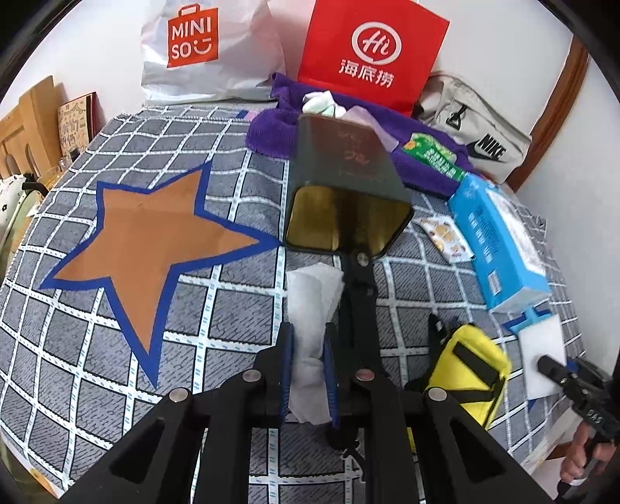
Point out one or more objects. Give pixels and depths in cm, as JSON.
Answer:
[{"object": "crumpled white tissue", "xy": [313, 302], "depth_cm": 10.8}, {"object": "black tripod", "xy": [359, 310], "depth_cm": 15.2}, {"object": "dark green tin", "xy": [349, 182], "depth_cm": 13.2}, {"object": "purple towel", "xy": [279, 132], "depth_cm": 21.2}, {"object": "orange star", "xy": [155, 240], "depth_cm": 15.0}]

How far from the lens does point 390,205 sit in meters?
0.138

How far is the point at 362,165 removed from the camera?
0.146 meters

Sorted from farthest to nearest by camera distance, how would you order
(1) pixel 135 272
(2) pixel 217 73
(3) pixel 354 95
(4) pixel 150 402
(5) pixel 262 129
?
(3) pixel 354 95
(2) pixel 217 73
(5) pixel 262 129
(1) pixel 135 272
(4) pixel 150 402

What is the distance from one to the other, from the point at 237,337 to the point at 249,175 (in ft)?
0.487

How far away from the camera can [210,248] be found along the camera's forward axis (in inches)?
6.24

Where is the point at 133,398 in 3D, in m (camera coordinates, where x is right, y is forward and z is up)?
(-0.099, 0.094, -0.074)

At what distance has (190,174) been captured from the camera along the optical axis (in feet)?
0.642

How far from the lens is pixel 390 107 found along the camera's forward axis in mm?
350

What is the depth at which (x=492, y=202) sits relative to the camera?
7.81 inches

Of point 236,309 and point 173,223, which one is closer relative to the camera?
point 236,309

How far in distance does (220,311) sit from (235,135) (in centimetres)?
21.5

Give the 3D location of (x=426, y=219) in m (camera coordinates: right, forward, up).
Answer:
(0.129, 0.229, 0.054)

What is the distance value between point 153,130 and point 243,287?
265 mm

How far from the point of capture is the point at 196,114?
0.855 feet

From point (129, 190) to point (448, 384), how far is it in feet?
1.002

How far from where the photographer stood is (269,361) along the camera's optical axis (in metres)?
0.088

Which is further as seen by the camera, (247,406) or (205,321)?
(205,321)
